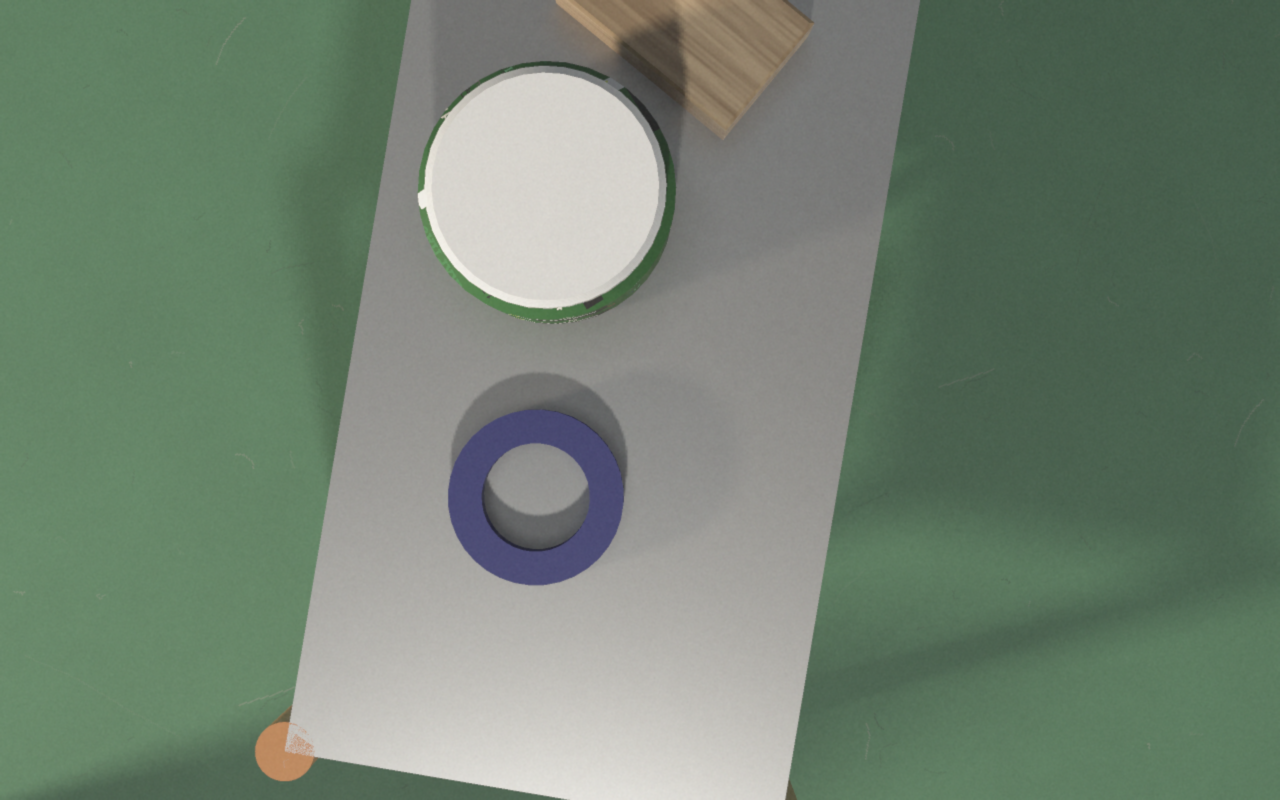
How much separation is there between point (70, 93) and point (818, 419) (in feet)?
1.736

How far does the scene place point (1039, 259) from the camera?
1589 mm

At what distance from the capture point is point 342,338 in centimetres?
158.9

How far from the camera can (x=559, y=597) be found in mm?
1164

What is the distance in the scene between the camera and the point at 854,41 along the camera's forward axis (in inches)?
45.81

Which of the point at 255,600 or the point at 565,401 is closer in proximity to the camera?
the point at 565,401

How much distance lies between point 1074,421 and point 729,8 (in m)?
0.511

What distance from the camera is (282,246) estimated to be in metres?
1.589

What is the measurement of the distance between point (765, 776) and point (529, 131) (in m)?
0.228

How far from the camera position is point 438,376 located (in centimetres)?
116.4

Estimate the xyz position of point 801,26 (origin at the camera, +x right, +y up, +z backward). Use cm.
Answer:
(4.7, 10.8, -111.7)

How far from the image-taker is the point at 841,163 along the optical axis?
3.818 feet

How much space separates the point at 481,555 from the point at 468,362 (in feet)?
0.198

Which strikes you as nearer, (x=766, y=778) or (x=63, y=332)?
(x=766, y=778)

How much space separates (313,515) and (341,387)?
0.176 ft

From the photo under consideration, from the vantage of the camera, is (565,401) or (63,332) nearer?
(565,401)

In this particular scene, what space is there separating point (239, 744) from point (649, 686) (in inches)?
18.13

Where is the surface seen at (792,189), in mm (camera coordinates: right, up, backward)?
(46, 63, -1164)

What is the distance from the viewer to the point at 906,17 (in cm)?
116.3

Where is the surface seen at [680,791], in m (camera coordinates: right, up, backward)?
(0.012, -0.118, -1.164)

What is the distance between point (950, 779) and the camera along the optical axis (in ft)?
5.216
